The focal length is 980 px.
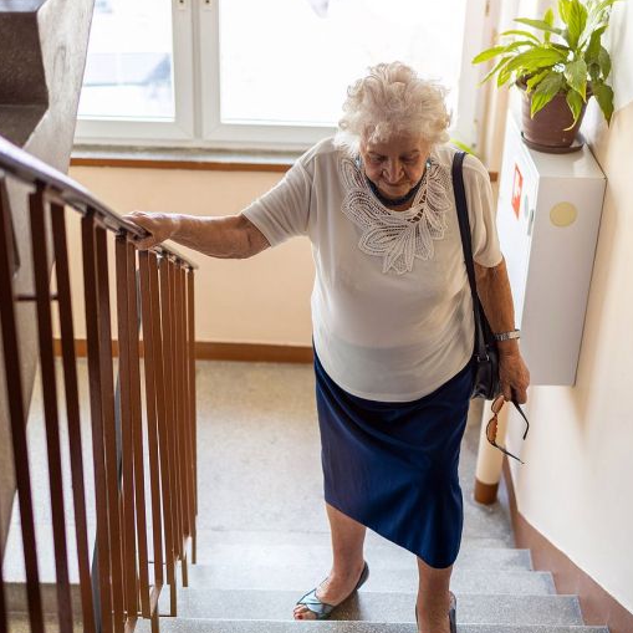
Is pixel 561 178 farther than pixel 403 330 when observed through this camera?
Yes

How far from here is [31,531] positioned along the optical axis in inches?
53.6

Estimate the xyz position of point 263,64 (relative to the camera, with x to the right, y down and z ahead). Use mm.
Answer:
(-235, -1109, 4328)

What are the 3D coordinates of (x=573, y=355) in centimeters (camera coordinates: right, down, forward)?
(75, 11, 288)

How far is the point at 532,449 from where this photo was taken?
133 inches

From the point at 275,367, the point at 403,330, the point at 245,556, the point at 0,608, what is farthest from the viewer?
the point at 275,367

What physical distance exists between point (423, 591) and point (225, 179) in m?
2.32

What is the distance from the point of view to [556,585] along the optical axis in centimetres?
303

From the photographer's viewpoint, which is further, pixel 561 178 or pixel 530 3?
pixel 530 3

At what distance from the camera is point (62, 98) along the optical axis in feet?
6.69

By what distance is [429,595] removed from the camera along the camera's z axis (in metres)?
2.50

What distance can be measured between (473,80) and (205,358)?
1790 millimetres

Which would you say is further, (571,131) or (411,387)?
(571,131)

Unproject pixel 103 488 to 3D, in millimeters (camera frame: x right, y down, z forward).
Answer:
(-377, 304, 1744)

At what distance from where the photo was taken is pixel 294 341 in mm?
4684

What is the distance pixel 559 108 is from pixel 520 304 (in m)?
0.56

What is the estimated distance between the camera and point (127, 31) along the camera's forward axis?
14.0ft

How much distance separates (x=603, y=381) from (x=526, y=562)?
39.0 inches

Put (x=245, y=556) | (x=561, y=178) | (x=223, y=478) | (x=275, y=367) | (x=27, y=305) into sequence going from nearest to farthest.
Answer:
(x=27, y=305), (x=561, y=178), (x=245, y=556), (x=223, y=478), (x=275, y=367)

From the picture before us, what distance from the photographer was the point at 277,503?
12.7 feet

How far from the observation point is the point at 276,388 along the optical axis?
4.55m

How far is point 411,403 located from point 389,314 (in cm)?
26

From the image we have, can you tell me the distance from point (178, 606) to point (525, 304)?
1310 millimetres
